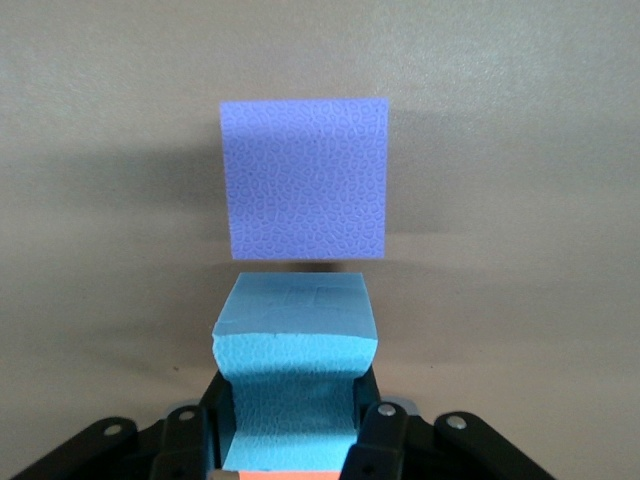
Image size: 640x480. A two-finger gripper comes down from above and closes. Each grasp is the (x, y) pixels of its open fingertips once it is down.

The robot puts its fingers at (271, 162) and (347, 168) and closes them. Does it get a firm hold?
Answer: No

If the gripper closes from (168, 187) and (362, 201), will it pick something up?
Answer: No

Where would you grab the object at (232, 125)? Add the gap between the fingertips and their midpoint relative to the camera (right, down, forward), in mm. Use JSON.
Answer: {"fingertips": [[217, 174], [403, 173]], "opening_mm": 82, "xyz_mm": [-6, -30, 169]}

